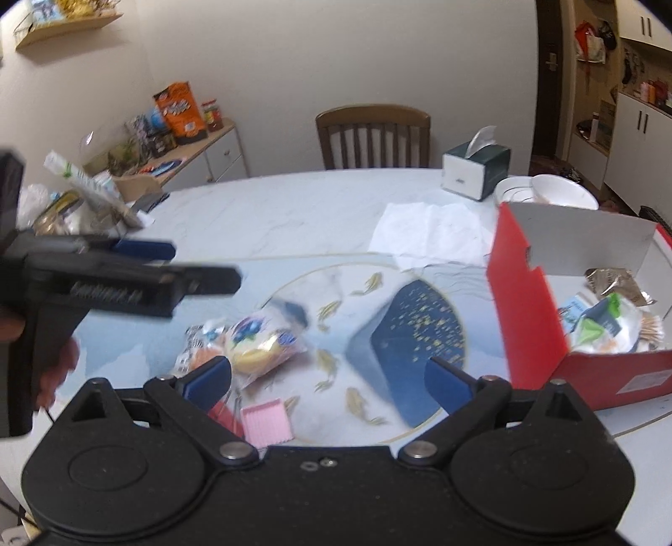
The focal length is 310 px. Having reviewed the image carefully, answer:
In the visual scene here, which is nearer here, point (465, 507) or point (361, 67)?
point (465, 507)

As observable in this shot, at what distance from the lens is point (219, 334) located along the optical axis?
340mm

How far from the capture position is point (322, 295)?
39.0 cm

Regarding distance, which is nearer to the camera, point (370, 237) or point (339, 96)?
point (370, 237)

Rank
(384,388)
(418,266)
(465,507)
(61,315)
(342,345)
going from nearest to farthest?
(465,507) → (61,315) → (384,388) → (342,345) → (418,266)

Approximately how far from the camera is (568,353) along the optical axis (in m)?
0.162

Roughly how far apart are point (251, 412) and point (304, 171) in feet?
3.991

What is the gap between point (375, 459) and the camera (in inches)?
2.18

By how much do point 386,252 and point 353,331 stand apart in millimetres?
143

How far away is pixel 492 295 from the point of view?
1.137ft

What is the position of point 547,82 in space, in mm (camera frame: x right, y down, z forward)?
(1991, -1876, 1869)

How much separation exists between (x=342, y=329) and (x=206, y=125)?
1116 mm

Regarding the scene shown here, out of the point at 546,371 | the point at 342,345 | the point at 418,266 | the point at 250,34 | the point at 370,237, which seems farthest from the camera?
the point at 250,34

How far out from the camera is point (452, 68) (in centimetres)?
91.8

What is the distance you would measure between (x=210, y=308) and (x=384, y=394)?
254 mm

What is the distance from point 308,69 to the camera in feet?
3.292

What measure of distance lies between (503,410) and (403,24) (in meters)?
1.274

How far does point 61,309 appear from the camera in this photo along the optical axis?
0.448ft

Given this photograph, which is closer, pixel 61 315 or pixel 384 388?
pixel 61 315

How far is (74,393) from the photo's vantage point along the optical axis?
308 millimetres

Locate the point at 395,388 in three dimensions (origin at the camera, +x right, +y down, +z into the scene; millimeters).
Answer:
(62, 97, 285)

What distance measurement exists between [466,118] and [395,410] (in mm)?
1224

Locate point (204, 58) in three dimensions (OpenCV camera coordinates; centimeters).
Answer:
(-52.1, -95.2, 96.7)
